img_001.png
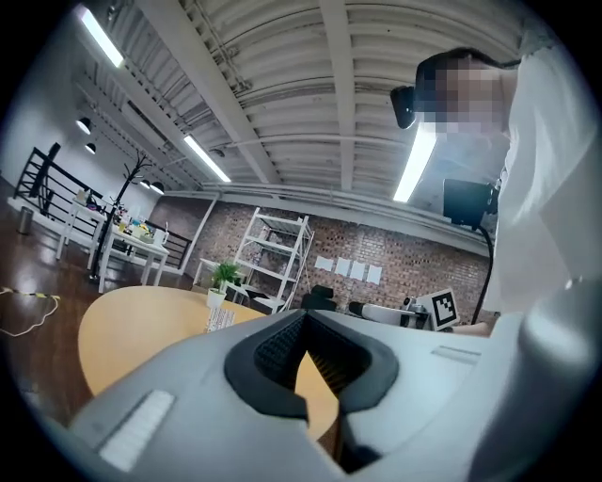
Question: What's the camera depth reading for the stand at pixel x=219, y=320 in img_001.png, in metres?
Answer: 0.44 meters

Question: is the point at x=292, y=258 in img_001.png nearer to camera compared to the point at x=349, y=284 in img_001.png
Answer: yes

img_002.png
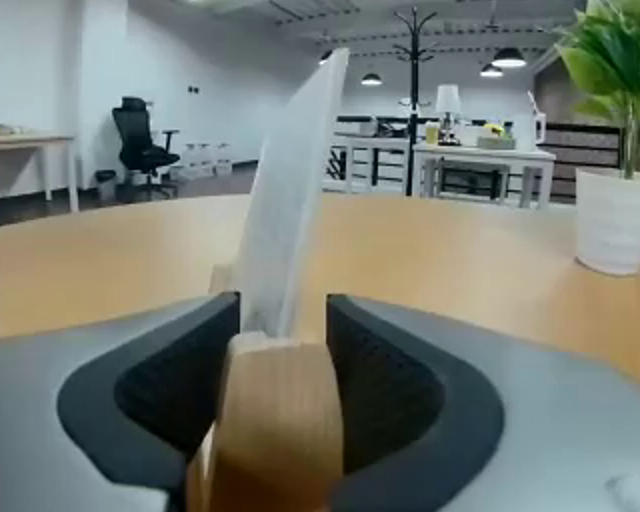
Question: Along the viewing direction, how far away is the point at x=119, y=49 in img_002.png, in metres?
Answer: 2.50 meters

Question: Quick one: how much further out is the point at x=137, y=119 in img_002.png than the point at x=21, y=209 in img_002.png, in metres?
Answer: 0.63 meters

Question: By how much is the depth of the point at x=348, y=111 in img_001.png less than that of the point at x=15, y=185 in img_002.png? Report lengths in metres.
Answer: 1.14 meters

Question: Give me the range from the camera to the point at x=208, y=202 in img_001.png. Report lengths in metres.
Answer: 3.99 meters

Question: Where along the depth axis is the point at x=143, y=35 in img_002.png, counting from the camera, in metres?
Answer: 2.90 meters

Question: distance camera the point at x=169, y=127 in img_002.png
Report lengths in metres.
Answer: 3.83 meters

